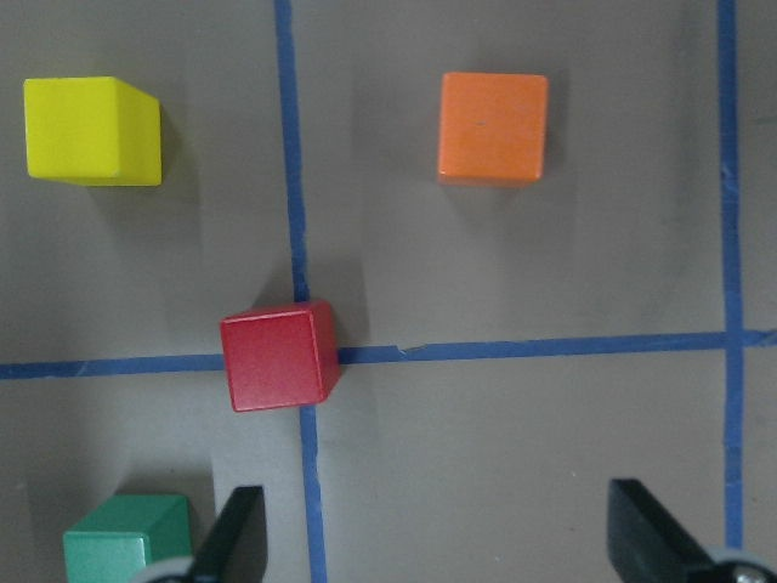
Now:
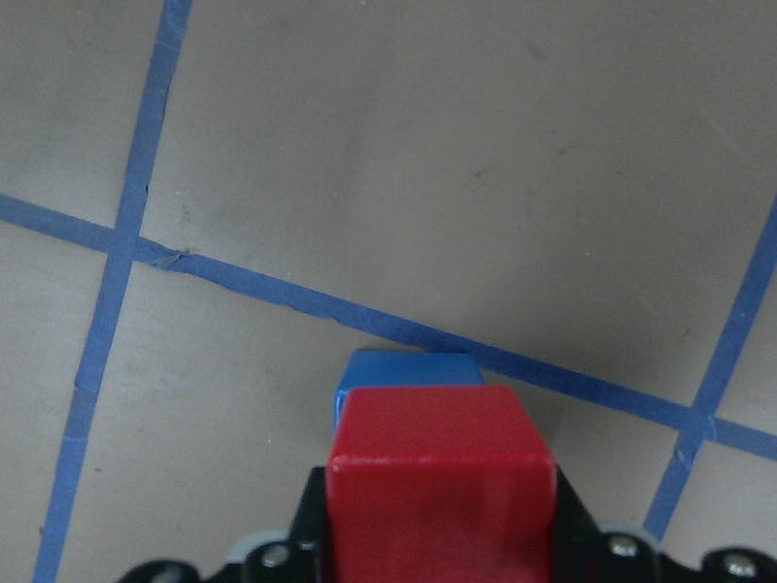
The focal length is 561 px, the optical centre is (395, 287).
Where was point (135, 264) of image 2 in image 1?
[745, 349]
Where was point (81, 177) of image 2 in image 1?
[695, 305]
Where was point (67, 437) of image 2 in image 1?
[727, 485]
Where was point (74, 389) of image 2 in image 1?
[724, 449]
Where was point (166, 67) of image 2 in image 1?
[734, 216]
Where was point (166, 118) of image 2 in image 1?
[742, 248]
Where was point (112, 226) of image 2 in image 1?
[723, 329]
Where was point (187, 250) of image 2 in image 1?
out of view
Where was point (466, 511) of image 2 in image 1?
out of view
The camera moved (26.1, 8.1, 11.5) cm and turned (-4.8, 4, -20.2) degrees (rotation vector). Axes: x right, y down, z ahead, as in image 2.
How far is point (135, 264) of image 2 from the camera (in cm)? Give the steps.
Same point in image 1: (745, 349)
Lens distortion: small
Corrected for the turn = (745, 349) rotated by (4.8, -4, 20.2) degrees = (657, 405)
Parallax in x = 657 - 135 = 522 px
Pixels from centre = 657 - 395 = 262 px
Depth = (focal length * move right - pixels from centre * move ahead) / parallax = (561 * 26.1 - 262 * 11.5) / 522 = (14642.1 - 3013) / 522 = 11629.1 / 522 = 22.3 cm
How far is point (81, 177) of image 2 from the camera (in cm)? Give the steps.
Same point in image 1: (695, 305)
Lens distortion: small
Corrected for the turn = (695, 305) rotated by (4.8, -4, 20.2) degrees = (630, 351)
Parallax in x = 630 - 81 = 549 px
Pixels from centre = 630 - 395 = 235 px
Depth = (focal length * move right - pixels from centre * move ahead) / parallax = (561 * 26.1 - 235 * 11.5) / 549 = (14642.1 - 2702.5) / 549 = 11939.6 / 549 = 21.7 cm
